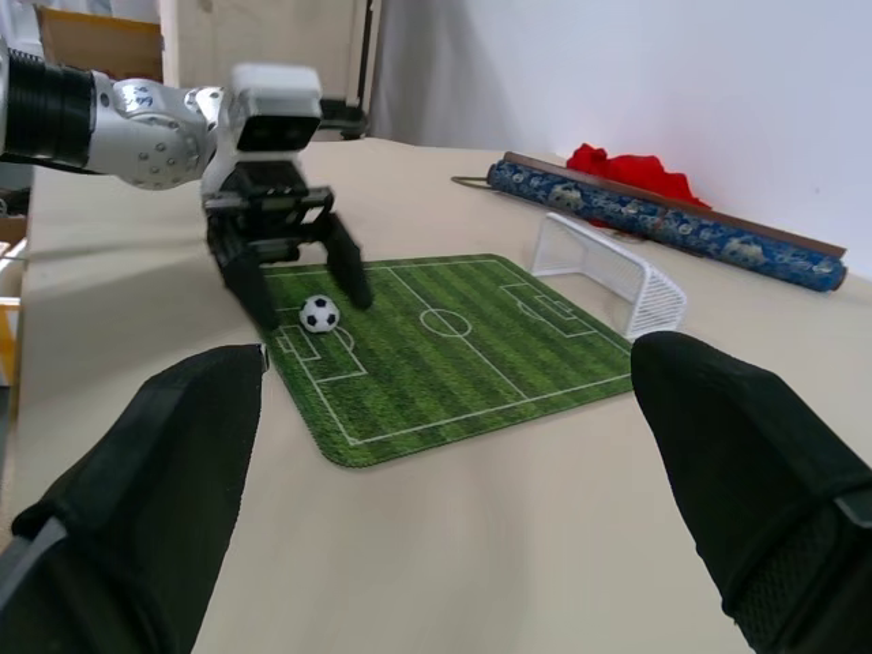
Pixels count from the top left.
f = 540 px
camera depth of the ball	308 millimeters.
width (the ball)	23 millimeters.
